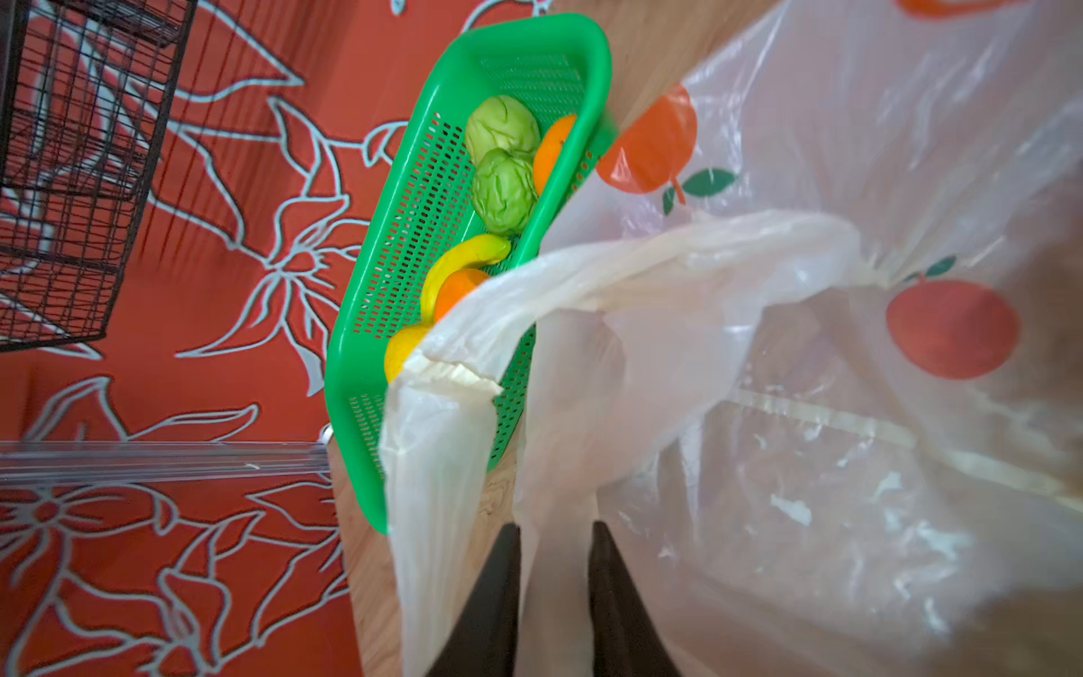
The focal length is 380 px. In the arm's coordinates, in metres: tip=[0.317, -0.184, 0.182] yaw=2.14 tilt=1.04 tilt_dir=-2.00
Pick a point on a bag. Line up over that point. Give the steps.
Bag: pixel (806, 391)
Going straight down, the gripper lands at: (751, 501)
Error right in the image ≈ 0.038 m
Error up in the image ≈ 0.052 m
Image right, in the arm's axes = (cos(yaw), sin(yaw)) = (cos(2.14), sin(2.14)) = (-0.539, 0.842)
Image up, in the arm's axes = (-sin(yaw), cos(yaw)) = (-0.842, -0.539)
Move = error right × image right + error up × image up = 0.038 × (-0.539, 0.842) + 0.052 × (-0.842, -0.539) = (-0.064, 0.004) m
Target = tip + move = (0.317, -0.184) + (-0.064, 0.004) = (0.253, -0.180) m
Distance to move = √((-0.064)² + 0.004²) = 0.064 m
Lined up to begin with (within 0.02 m)? 0.064 ≥ 0.02, so no
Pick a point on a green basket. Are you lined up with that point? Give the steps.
Green basket: pixel (539, 60)
Going straight down, the gripper lands at: (751, 501)
Error right in the image ≈ -0.069 m
Error up in the image ≈ 0.287 m
Image right, in the arm's axes = (cos(yaw), sin(yaw)) = (cos(2.14), sin(2.14)) = (-0.539, 0.842)
Image up, in the arm's axes = (-sin(yaw), cos(yaw)) = (-0.842, -0.539)
Move = error right × image right + error up × image up = -0.069 × (-0.539, 0.842) + 0.287 × (-0.842, -0.539) = (-0.204, -0.213) m
Target = tip + move = (0.317, -0.184) + (-0.204, -0.213) = (0.113, -0.397) m
Distance to move = √((-0.204)² + (-0.213)²) = 0.295 m
Lined up (within 0.02 m)? 0.295 ≥ 0.02, so no
